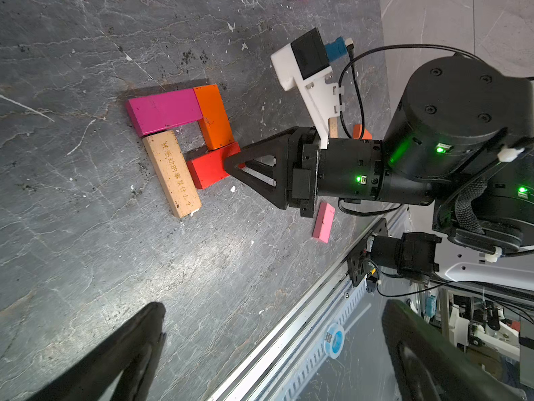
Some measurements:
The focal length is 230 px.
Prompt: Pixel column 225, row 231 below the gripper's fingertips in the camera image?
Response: no

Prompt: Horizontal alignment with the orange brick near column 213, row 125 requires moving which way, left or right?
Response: left

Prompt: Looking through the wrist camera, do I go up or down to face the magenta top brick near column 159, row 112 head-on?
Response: up

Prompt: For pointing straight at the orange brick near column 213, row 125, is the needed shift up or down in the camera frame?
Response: up

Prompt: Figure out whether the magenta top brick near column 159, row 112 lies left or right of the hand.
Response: left

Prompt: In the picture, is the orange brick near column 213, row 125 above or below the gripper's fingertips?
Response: above

